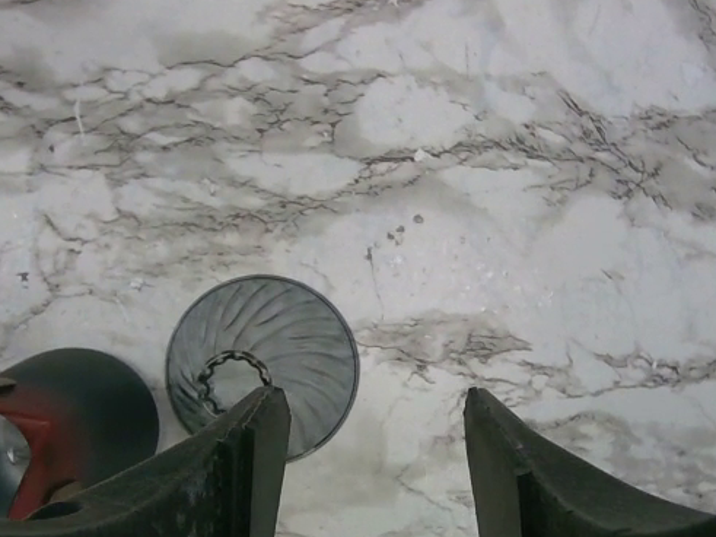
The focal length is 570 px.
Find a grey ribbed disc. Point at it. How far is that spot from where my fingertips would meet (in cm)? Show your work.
Where the fingertips would meet: at (372, 404), depth ≈ 14.9 cm
Grey ribbed disc: at (271, 318), depth ≈ 32.9 cm
Ahead = object depth − fingertip depth = 32.9 − 14.9 = 18.0 cm
Right of the fingertips ≈ -6.5 cm
Down from the fingertips ≈ -2.6 cm
Straight-line distance = √(ahead² + right² + down²) = √(18.0² + (-6.5)² + (-2.6)²) = 19.3 cm
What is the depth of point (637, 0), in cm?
34.7
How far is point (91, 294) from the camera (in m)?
0.321
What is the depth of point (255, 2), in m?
0.327
